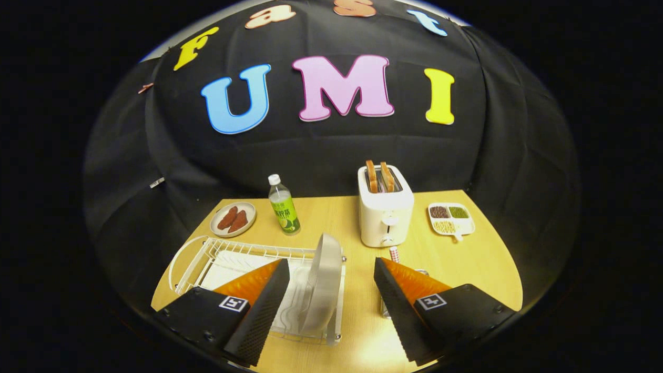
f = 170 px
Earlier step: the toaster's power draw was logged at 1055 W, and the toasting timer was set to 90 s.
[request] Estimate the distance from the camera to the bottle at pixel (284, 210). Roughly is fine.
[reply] 434 millimeters
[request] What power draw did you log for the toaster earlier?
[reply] 1055 W
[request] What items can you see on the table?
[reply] Toaster, bottle, dish rack, plates, food
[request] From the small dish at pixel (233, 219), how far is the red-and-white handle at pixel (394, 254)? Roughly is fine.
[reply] 549 millimeters
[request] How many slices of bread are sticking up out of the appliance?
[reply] There are two slices of bread.
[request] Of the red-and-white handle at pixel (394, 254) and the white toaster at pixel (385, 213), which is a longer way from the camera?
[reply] The white toaster
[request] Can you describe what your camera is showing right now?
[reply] Your two gripper fingers reach over a wooden table with a white dish rack, a toaster, a bottle and dishes of food, in front of a black cloth with colorful letters.
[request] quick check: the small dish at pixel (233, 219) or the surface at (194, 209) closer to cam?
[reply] The small dish at pixel (233, 219)
